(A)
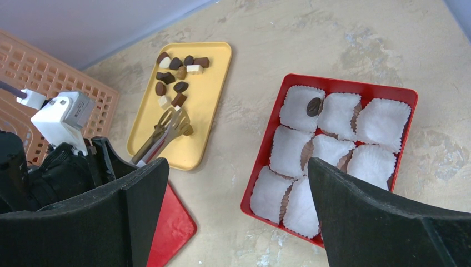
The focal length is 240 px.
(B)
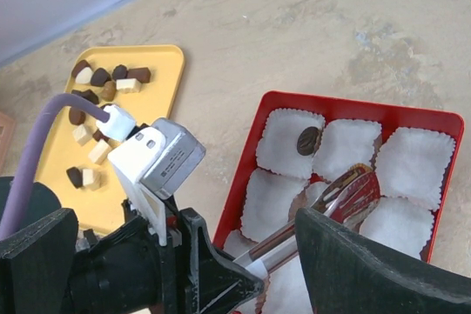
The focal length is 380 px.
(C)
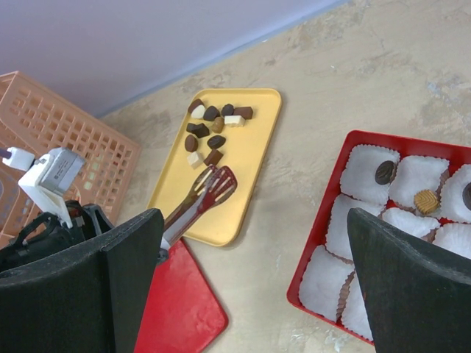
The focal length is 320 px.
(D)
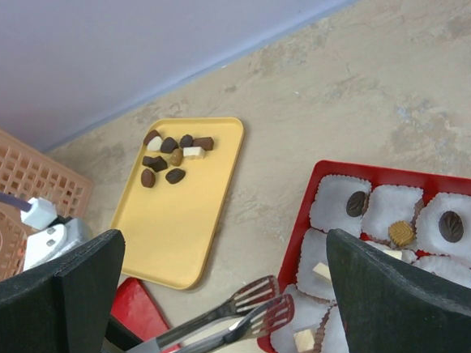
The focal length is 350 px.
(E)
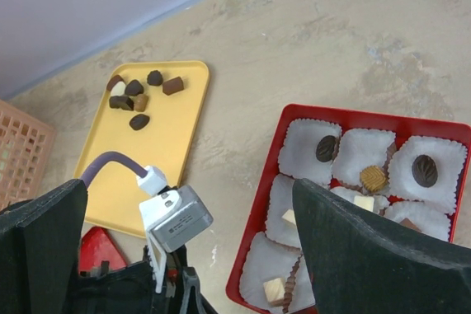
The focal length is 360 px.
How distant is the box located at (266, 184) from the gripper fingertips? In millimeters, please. 324
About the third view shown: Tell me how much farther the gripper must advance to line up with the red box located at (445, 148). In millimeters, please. 201
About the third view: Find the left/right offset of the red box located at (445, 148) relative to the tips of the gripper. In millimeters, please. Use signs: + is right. 238
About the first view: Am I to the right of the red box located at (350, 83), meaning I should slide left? no
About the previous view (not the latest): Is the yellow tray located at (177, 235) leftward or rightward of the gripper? left
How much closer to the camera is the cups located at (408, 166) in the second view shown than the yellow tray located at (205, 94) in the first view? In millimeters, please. 157
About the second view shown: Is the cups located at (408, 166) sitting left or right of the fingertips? right
